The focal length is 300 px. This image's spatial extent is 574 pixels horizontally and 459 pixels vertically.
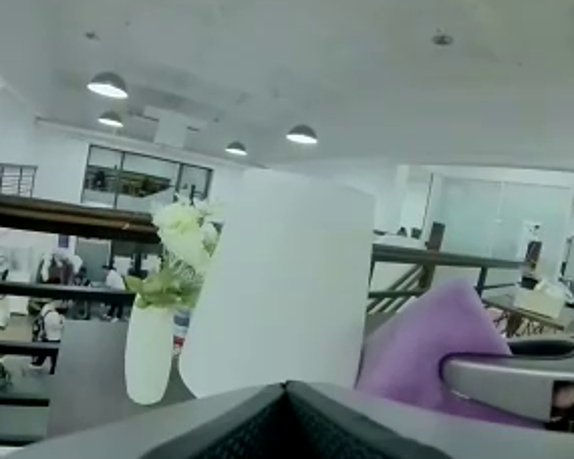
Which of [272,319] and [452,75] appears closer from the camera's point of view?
[272,319]

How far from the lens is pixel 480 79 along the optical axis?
3273mm

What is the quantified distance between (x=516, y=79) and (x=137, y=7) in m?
4.588

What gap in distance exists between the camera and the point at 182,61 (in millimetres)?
4076

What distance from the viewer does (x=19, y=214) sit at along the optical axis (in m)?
0.569

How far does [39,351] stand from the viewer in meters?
0.643

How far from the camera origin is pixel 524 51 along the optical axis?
268.8 centimetres

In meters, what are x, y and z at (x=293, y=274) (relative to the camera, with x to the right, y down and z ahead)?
(0.004, 0.032, 0.209)

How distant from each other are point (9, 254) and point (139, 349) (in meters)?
5.733

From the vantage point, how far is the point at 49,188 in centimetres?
507.9

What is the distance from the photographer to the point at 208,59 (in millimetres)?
4048

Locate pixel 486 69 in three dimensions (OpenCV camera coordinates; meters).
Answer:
(2.562, -2.058, 3.210)

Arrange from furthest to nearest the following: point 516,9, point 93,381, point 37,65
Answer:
point 37,65, point 516,9, point 93,381

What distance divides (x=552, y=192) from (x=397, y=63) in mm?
2874

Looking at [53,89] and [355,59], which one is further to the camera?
[53,89]

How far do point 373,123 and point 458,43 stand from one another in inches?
71.95

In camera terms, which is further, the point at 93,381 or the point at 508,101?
the point at 508,101

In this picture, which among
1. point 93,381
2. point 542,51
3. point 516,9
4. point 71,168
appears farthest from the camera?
point 71,168

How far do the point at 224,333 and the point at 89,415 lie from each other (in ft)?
1.153

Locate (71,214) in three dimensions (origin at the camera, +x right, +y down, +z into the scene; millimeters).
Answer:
(-509, -35, 628)

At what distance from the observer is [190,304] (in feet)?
1.397

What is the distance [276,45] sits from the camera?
367.1 centimetres

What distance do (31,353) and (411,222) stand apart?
5.216 m
